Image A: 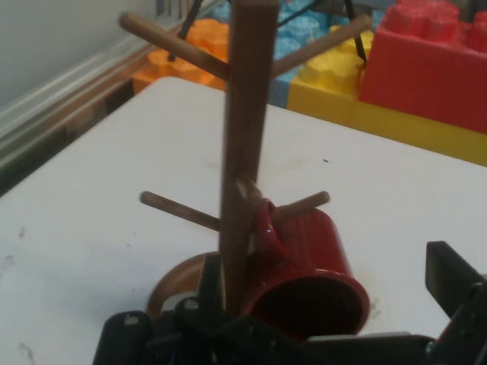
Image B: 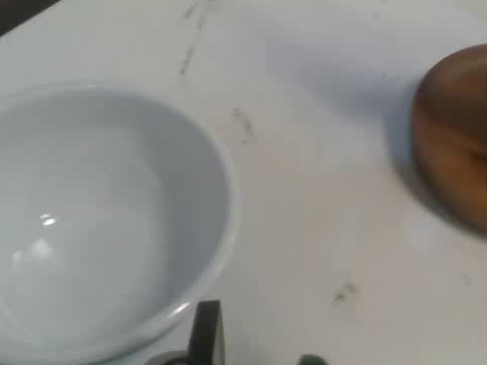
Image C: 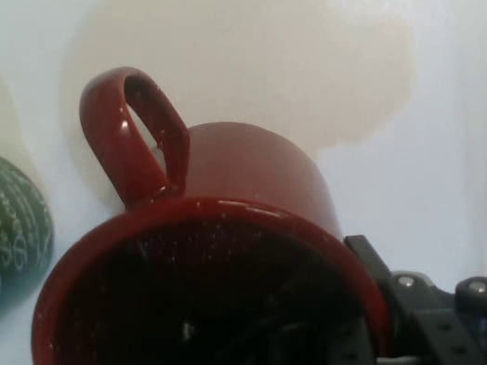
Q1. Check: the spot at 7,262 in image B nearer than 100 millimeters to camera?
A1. no

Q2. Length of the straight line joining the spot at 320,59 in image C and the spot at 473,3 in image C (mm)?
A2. 71 millimeters

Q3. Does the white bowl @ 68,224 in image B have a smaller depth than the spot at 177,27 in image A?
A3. yes

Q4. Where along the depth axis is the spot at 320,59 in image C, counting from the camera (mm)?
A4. 254 millimeters

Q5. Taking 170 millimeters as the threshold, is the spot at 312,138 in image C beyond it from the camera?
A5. yes

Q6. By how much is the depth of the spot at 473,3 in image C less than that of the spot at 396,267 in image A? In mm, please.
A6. 259 millimeters

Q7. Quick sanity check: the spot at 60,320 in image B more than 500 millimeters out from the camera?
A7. no

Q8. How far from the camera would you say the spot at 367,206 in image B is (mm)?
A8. 354 millimeters

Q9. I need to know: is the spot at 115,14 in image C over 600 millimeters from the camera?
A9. no

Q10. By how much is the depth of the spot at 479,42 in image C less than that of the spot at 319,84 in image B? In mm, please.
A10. 155 millimeters

